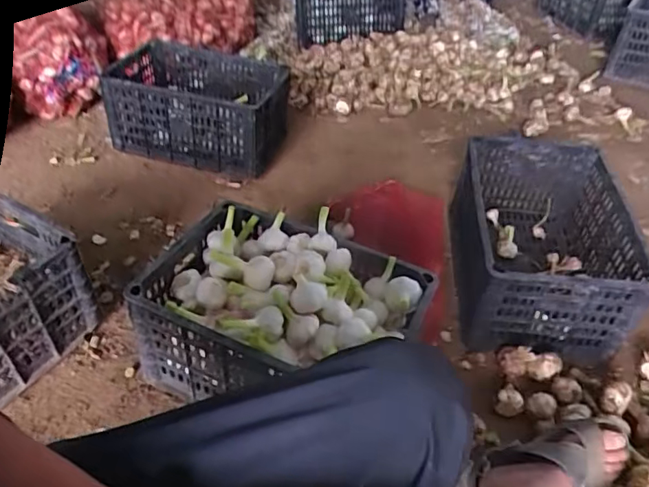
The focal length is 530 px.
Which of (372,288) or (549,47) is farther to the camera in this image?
(549,47)

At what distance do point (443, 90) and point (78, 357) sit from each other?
1.452 metres

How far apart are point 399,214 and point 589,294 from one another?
559mm

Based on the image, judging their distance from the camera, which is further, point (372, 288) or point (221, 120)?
point (221, 120)

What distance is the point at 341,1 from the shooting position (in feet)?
6.275

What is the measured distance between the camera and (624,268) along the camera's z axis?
1.001 m

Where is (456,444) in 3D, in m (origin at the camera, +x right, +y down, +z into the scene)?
(0.088, 0.135, 0.353)

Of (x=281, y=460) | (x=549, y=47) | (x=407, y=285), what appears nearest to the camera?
(x=281, y=460)

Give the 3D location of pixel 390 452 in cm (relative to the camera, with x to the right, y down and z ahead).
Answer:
(4.2, 13.4, 33.7)

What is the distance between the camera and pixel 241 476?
0.351 meters

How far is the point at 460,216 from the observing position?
1.295m

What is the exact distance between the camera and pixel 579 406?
92.9cm

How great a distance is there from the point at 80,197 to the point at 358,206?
28.04 inches

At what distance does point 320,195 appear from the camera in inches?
58.70

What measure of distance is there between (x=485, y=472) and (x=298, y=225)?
19.87 inches

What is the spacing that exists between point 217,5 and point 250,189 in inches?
35.04

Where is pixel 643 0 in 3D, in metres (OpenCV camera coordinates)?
(1.231, -0.937, 2.029)

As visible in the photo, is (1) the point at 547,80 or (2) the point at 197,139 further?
(1) the point at 547,80

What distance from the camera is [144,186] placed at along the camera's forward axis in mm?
1369

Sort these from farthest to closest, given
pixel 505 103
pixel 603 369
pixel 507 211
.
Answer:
pixel 505 103
pixel 507 211
pixel 603 369

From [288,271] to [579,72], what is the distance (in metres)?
1.871

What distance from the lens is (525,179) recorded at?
126.9cm

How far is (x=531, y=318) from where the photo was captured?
0.987 m
